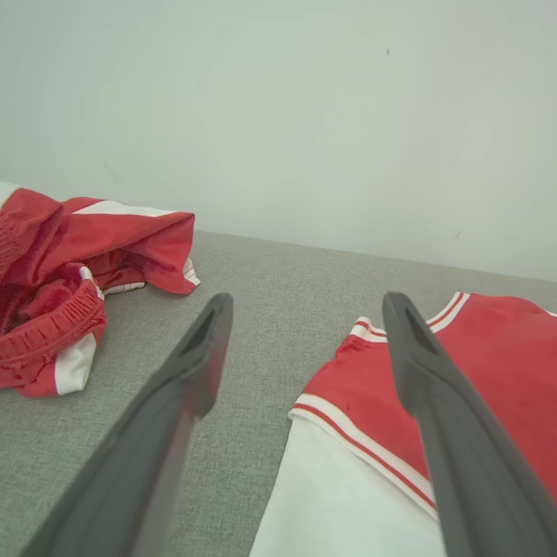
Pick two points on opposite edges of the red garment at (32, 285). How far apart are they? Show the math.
Real span ~ 12.2 cm
Opposite edges: (16, 387), (47, 197)
Span in pixels = sqrt((47 - 16)**2 + (387 - 197)**2) = 193 px
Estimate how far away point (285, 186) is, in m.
0.591
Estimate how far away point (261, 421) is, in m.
0.226
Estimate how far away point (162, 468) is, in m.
0.066
